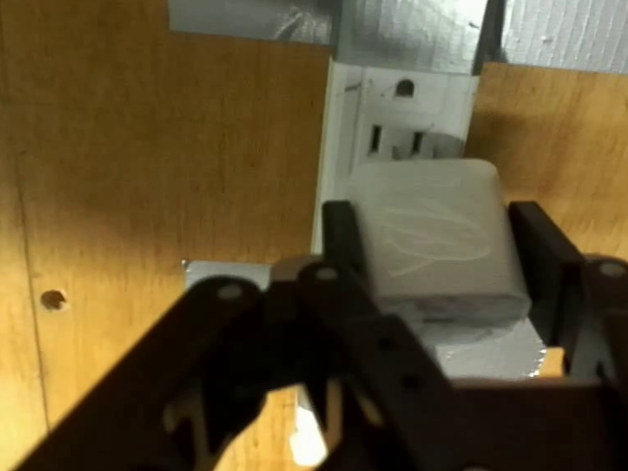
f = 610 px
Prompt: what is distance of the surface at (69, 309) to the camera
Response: It's 245 millimeters away.

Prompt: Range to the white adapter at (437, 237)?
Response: About 154 millimeters from the camera.

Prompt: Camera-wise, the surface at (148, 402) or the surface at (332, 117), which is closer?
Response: The surface at (148, 402), by the look of it.

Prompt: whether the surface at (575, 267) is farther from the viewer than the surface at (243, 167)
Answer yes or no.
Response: no

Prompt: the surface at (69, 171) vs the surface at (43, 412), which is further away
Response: The surface at (43, 412) lies farther out.

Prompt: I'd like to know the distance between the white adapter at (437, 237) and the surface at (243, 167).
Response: My estimate is 88 millimeters.

